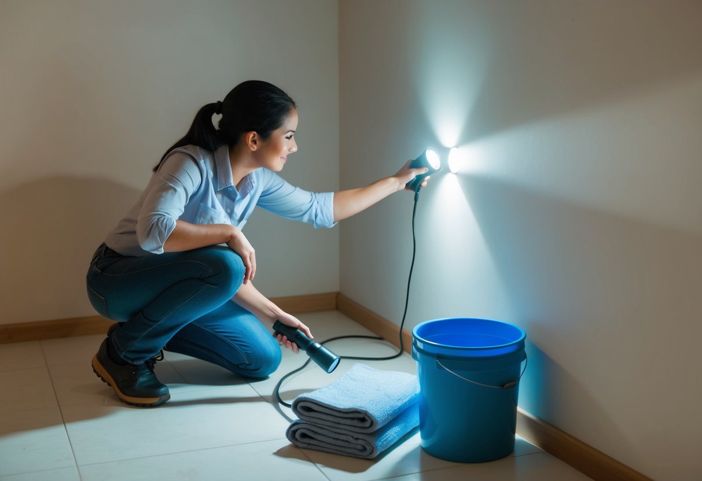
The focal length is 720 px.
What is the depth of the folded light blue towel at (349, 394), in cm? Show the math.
Endpoints: (292, 408), (417, 379)
Actual span ≈ 30.6 cm
Span in the image = sqrt((417 - 292)^2 + (408 - 379)^2) = 128 px
Depth = focal length * actual span / span in the image = 720 * 30.6 / 128 = 172.1 cm
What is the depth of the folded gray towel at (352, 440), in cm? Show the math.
Endpoints: (287, 439), (418, 423)
Actual span ≈ 30.9 cm
Span in the image = sqrt((418 - 287)^2 + (439 - 423)^2) = 132 px
Depth = focal length * actual span / span in the image = 720 * 30.9 / 132 = 168.5 cm
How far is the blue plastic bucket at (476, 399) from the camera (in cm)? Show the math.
Endpoints: (469, 318), (469, 463)
Actual span ≈ 32.4 cm
Span in the image = 463 - 318 = 145 px
Depth = focal length * actual span / span in the image = 720 * 32.4 / 145 = 160.9 cm
